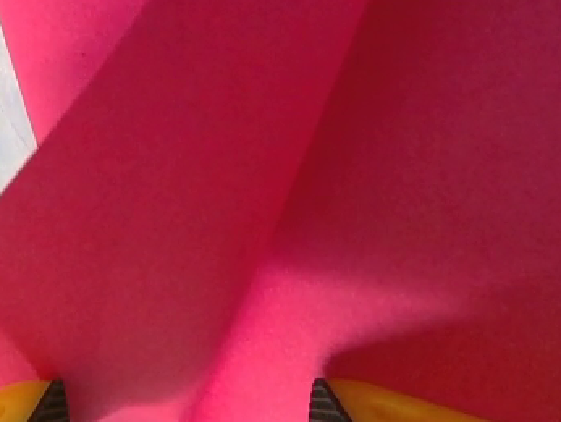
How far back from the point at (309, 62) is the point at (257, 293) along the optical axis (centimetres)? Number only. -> 2.6
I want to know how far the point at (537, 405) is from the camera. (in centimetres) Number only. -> 7.4
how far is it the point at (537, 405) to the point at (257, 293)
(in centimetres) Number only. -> 3.7
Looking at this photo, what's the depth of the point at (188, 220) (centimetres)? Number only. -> 7.9
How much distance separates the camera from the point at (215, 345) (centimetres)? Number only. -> 9.5
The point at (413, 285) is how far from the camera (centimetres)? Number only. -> 7.6
